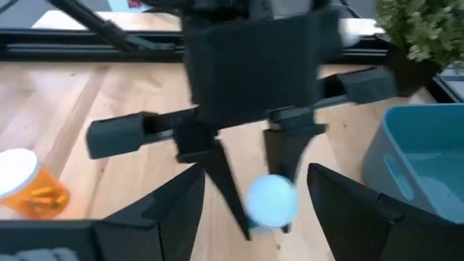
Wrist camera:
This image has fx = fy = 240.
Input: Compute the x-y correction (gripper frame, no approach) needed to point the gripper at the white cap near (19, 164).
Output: 19.0 centimetres left / 3.9 centimetres down
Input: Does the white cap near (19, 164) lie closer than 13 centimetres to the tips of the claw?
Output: no
